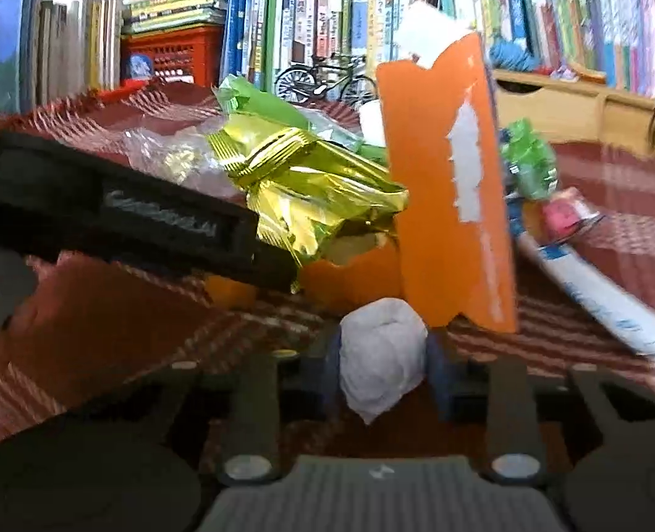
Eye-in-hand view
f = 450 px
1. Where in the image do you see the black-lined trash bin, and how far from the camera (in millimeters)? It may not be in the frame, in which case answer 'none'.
none
2. From the spot at pixel (594,101), how far is the spot at pixel (253,59) in millimeters? Roughly is fine. Tell me briefly.
Around 540 millimeters, point to point.
3. At which pixel can you see a pink wrapper, and how far away, in millimeters? It may not be in the frame, in which case answer 'none'.
(565,214), 257 millimeters
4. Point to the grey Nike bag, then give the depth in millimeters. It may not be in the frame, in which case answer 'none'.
none
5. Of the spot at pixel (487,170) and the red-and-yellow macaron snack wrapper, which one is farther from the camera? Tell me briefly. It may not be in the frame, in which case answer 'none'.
none
